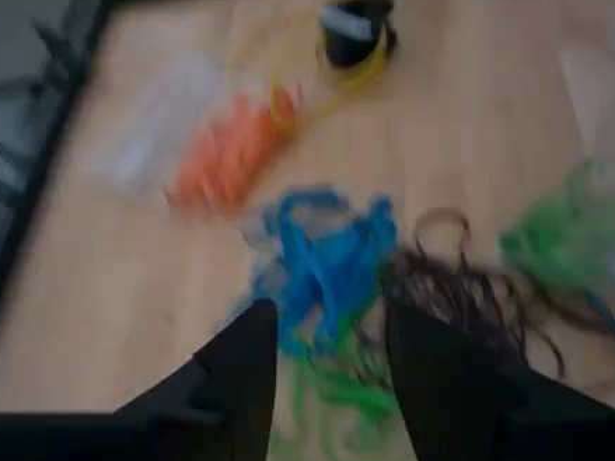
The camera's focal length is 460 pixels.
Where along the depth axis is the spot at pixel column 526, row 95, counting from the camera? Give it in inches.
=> 14.5
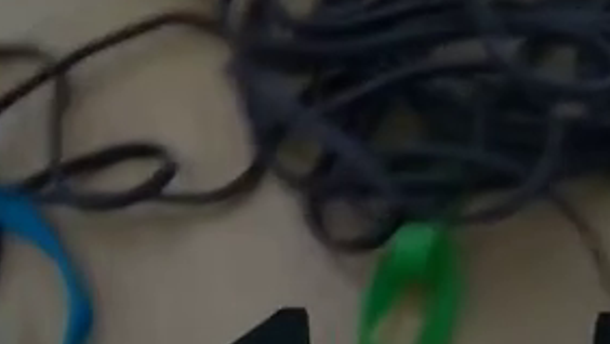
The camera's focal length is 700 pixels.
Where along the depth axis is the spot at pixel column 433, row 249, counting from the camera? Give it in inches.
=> 4.8
